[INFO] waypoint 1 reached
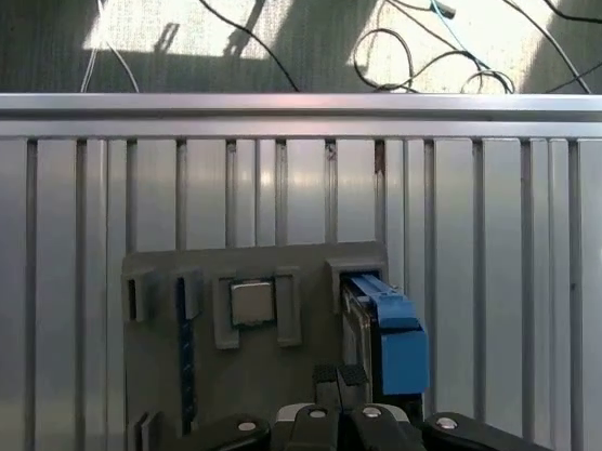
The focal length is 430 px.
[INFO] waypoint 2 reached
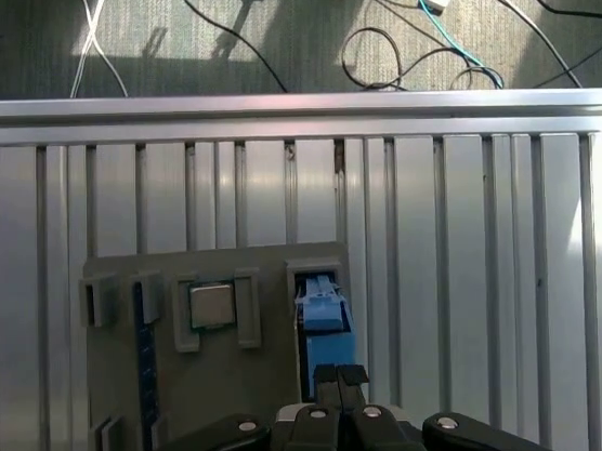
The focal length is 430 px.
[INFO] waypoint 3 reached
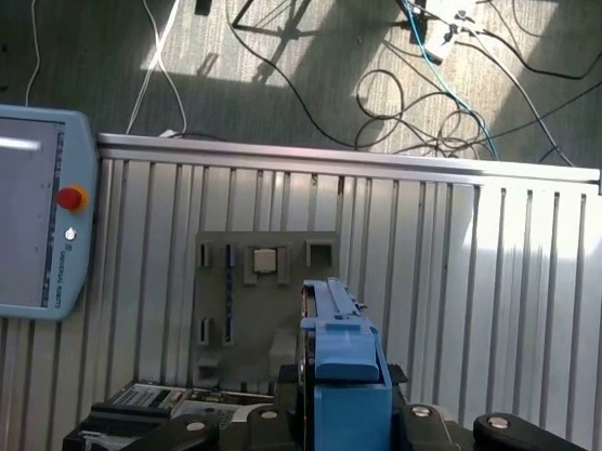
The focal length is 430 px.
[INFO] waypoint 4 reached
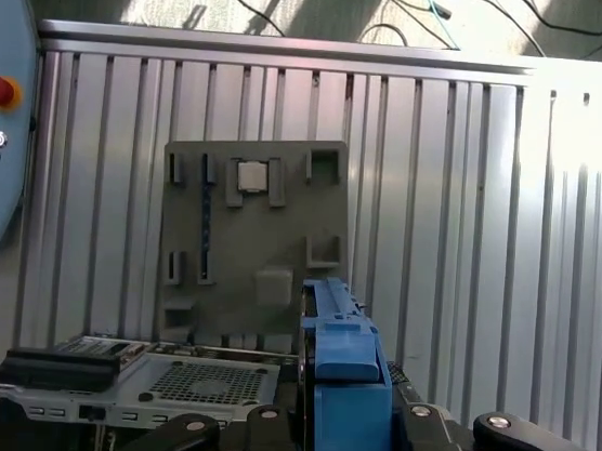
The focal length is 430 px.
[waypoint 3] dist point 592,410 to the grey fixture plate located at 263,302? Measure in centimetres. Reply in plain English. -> Around 50.8 cm, point to point.
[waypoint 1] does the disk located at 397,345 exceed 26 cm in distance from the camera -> No
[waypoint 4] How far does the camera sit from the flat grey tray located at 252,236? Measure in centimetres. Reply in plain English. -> Approximately 48.3 cm.
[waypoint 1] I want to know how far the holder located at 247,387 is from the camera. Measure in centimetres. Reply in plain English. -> Around 33.4 cm.
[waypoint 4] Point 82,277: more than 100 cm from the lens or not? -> No
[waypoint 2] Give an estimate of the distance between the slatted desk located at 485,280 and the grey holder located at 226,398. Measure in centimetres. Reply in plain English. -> Just about 22.4 cm.
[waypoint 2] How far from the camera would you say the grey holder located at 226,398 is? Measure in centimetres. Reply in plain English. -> 33.3 cm from the camera.
